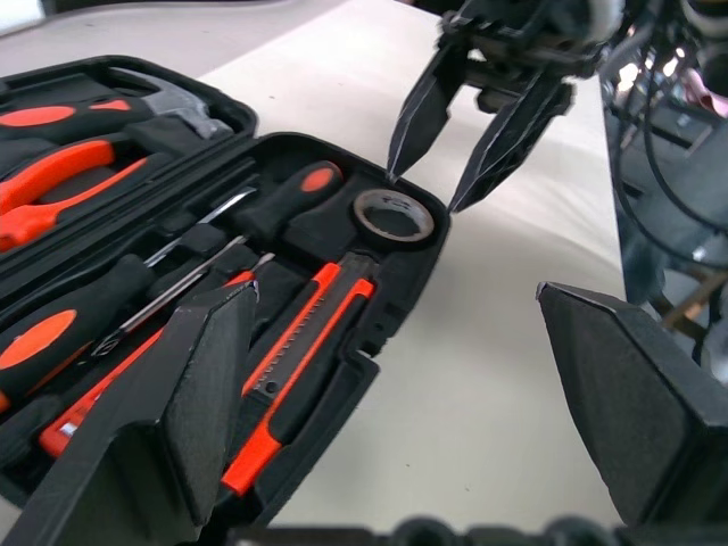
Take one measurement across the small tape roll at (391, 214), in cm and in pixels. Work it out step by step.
Real size ≈ 4.7 cm
Edges: (357, 197), (429, 233)
Size in the image = √((429 − 357)² + (233 − 197)²) = 80 px
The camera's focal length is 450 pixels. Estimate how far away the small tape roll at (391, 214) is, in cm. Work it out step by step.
Depth = focal length × real size / size in the image = 450 × 4.7 / 80 = 26.4 cm
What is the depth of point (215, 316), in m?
0.078
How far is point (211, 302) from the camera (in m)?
0.083
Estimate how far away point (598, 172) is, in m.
0.386
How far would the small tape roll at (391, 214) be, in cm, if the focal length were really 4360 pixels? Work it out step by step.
Depth = focal length × real size / size in the image = 4360 × 4.7 / 80 = 256.1 cm
